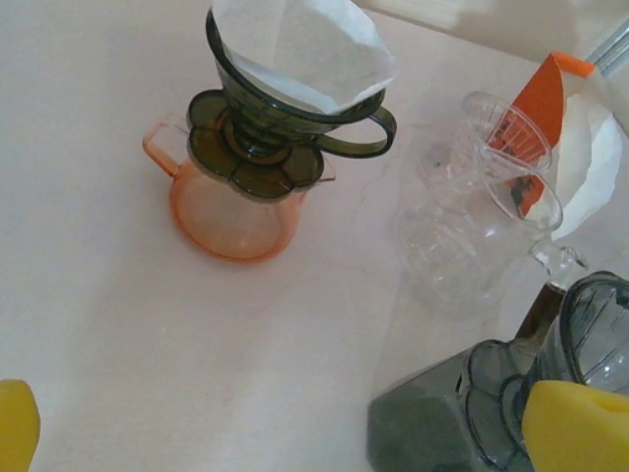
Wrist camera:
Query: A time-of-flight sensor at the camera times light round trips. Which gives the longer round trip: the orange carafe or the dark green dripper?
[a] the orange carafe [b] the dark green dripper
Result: a
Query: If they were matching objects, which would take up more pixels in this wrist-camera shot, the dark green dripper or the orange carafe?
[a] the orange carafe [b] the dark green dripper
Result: b
